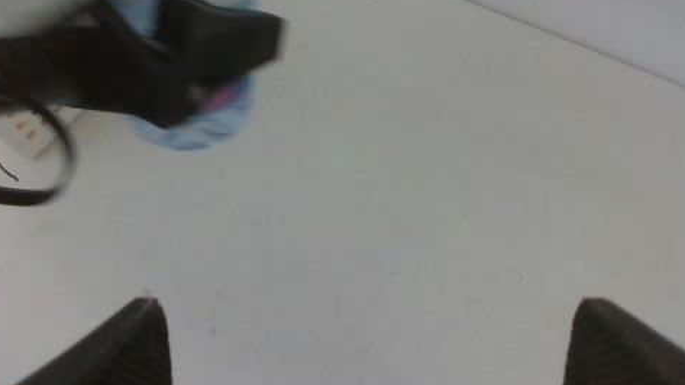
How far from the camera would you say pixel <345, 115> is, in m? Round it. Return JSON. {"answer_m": 0.55}
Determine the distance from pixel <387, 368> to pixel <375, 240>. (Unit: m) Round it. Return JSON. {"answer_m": 0.09}
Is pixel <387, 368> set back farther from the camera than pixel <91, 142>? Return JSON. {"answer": false}
